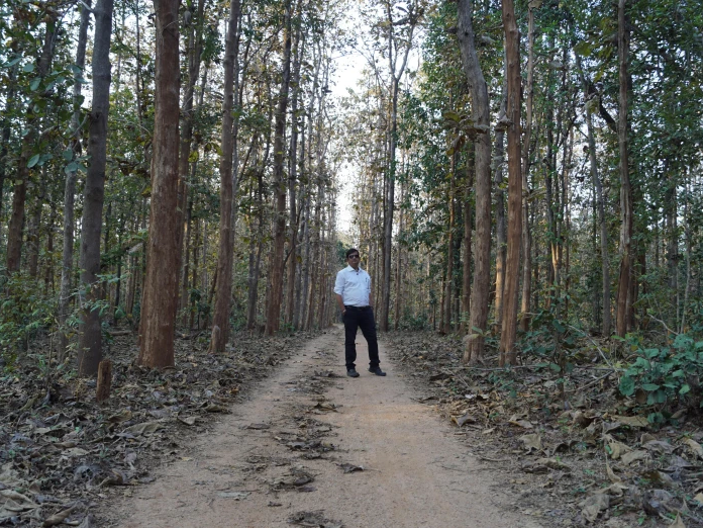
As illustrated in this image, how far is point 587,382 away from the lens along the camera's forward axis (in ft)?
19.3

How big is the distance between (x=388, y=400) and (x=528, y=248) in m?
8.21

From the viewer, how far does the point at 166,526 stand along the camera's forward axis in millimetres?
3140

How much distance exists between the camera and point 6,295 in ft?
31.5

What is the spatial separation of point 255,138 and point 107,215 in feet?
30.6

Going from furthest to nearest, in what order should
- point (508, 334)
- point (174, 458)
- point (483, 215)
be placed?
point (483, 215)
point (508, 334)
point (174, 458)

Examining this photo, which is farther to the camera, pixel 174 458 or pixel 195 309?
pixel 195 309

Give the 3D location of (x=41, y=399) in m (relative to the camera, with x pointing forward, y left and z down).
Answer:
(5.50, 3.19, 1.39)

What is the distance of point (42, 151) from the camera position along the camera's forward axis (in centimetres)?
531

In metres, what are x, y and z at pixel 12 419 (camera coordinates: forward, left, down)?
(5.01, 3.18, 1.46)

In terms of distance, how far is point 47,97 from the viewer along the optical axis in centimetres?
605

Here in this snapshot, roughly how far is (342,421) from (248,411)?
125 centimetres

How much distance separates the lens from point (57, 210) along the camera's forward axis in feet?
69.4

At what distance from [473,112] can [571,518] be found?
24.6 feet

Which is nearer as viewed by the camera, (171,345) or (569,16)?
(171,345)

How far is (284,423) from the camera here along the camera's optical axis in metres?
5.83

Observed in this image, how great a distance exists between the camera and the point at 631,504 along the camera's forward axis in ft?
10.7

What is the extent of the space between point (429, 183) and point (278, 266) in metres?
6.45

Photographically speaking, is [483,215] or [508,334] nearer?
[508,334]

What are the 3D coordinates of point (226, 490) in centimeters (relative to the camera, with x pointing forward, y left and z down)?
(377, 87, 158)

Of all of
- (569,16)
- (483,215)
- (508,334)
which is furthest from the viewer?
(569,16)

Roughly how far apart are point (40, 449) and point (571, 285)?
64.7ft

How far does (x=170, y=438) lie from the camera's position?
16.4ft
